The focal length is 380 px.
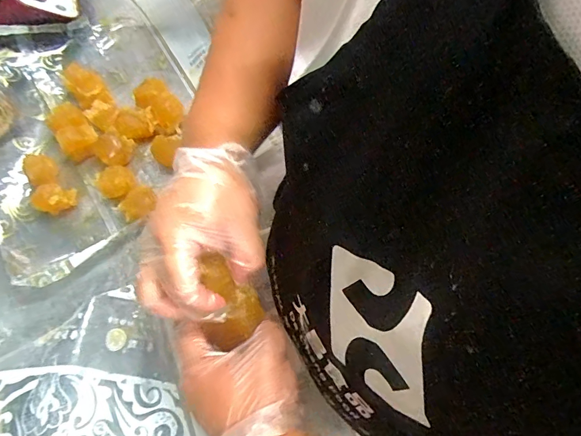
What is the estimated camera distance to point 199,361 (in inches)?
12.15

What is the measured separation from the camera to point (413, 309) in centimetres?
19.0

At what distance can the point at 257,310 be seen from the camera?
12.90 inches

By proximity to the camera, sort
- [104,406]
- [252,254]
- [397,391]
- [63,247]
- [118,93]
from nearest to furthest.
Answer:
1. [397,391]
2. [252,254]
3. [104,406]
4. [63,247]
5. [118,93]

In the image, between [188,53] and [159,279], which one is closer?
[159,279]

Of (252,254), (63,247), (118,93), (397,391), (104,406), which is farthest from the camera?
(118,93)

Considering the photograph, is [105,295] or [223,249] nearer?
[223,249]

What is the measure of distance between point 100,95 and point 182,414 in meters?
0.465

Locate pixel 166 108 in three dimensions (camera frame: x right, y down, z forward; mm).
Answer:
(-184, -163, 572)

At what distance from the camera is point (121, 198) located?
0.554 metres

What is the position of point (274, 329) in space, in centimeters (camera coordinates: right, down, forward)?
(-1.3, 9.2, 31.8)

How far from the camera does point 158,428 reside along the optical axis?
19.28 inches

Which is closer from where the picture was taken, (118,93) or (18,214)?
(18,214)

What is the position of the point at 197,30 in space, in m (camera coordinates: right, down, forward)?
(-0.154, -0.312, 0.636)

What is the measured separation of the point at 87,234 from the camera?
0.568 m

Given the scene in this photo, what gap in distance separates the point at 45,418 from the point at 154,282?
0.339 metres

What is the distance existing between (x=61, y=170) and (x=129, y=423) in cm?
36.3

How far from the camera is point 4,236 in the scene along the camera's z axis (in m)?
0.547

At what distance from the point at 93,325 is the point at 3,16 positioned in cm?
47.0

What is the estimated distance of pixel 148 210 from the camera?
53.8 cm

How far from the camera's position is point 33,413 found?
1.544 ft

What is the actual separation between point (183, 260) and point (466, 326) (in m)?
0.190

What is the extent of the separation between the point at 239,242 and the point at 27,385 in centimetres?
36.1
